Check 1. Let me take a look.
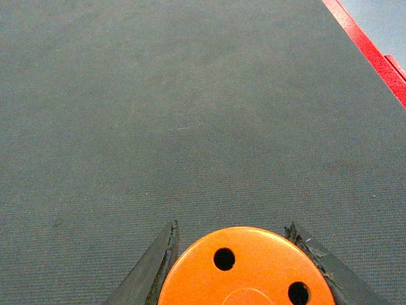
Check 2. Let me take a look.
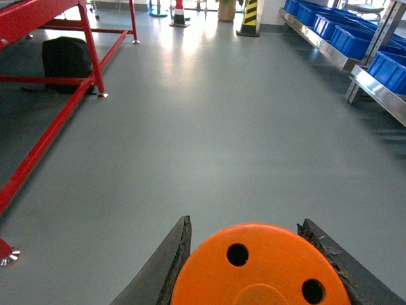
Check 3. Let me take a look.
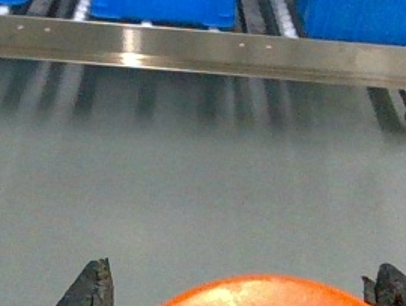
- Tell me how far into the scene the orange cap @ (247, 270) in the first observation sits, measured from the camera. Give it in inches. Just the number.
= 2.6
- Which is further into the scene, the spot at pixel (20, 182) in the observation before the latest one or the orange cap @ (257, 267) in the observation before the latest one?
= spot at pixel (20, 182) in the observation before the latest one
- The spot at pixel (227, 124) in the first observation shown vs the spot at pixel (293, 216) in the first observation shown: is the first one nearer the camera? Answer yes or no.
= No
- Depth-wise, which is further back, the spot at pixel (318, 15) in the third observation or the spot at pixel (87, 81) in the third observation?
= spot at pixel (87, 81) in the third observation
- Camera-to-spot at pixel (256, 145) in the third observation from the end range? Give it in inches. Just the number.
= 11.2
